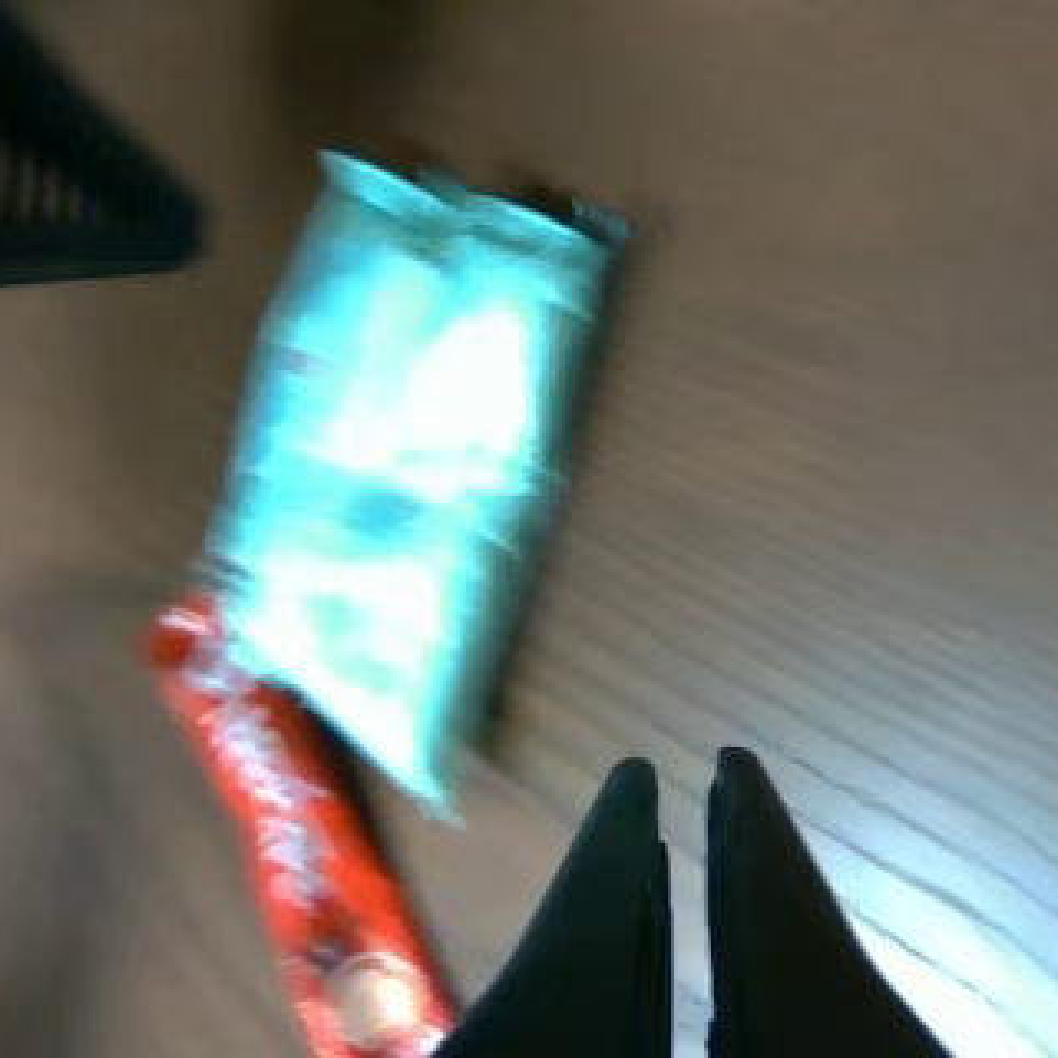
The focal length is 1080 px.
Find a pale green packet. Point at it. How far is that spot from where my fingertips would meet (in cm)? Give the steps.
Where the fingertips would meet: at (665, 852), depth ≈ 9.5 cm
Pale green packet: at (424, 335), depth ≈ 22.6 cm
Ahead = object depth − fingertip depth = 22.6 − 9.5 = 13.1 cm
Right of the fingertips ≈ -5.1 cm
Down from the fingertips ≈ -6.1 cm
Total distance = √(ahead² + right² + down²) = √(13.1² + (-5.1)² + (-6.1)²) = 15.3 cm
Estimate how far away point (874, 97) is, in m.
0.20
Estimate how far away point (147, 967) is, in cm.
27.7
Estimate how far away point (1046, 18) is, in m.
0.19
